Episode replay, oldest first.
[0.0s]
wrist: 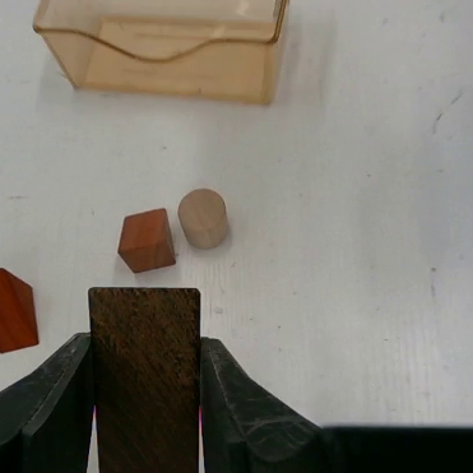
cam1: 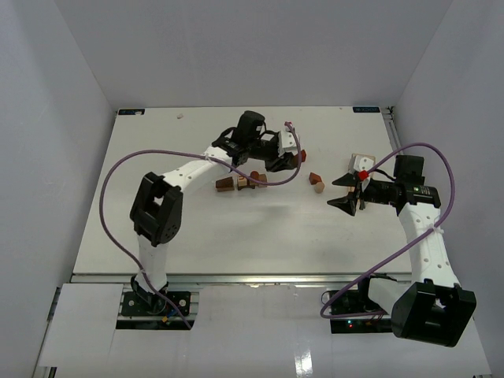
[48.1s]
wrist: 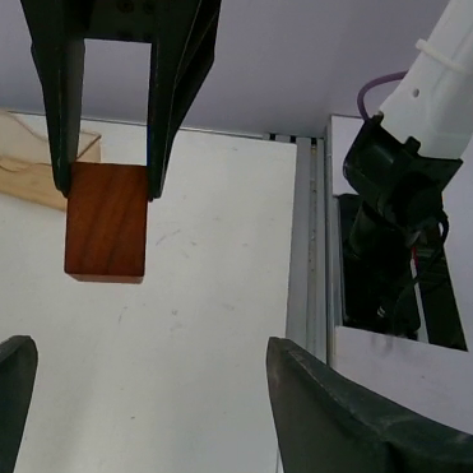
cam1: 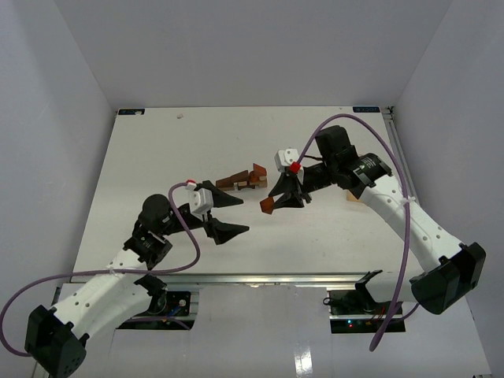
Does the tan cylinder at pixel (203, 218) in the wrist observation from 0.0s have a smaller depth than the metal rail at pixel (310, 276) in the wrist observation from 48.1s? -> yes
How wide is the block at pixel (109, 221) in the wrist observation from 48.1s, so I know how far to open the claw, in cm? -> 3.0
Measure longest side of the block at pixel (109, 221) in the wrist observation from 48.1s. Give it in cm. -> 4.4
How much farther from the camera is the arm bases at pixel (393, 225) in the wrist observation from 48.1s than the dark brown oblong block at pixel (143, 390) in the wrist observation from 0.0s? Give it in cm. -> 32.5
